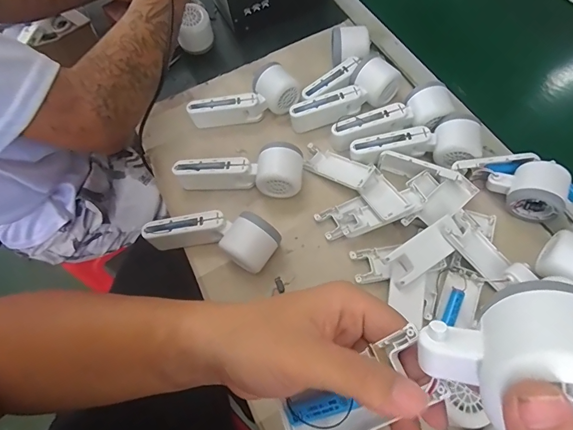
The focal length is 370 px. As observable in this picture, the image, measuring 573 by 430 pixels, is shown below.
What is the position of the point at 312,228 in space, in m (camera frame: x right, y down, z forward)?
(0.034, 0.017, 0.467)

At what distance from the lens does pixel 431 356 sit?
169 millimetres

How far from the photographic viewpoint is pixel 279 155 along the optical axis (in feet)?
1.524

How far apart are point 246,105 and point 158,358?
0.378 m

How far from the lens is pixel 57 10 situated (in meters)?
0.656

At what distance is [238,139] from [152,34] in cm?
17.1

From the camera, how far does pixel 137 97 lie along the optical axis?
47.4cm

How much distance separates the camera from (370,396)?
169 millimetres

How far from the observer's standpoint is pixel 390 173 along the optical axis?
0.496 meters

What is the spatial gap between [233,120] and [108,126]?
0.552ft

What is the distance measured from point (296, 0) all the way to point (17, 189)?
1.770 ft

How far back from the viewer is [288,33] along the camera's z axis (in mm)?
686

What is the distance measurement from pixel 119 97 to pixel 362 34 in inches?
13.88

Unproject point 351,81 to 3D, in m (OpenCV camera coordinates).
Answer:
(0.095, -0.193, 0.529)

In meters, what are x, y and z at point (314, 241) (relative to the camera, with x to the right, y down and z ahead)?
(0.036, 0.033, 0.458)

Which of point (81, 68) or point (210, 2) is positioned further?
point (210, 2)

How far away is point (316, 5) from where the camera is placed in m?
0.658

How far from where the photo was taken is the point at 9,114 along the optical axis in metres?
0.398

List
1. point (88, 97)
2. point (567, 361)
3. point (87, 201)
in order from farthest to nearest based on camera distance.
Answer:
1. point (87, 201)
2. point (88, 97)
3. point (567, 361)

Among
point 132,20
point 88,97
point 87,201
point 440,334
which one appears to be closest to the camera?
point 440,334

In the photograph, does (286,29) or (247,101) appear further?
(286,29)

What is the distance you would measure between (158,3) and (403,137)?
364 mm
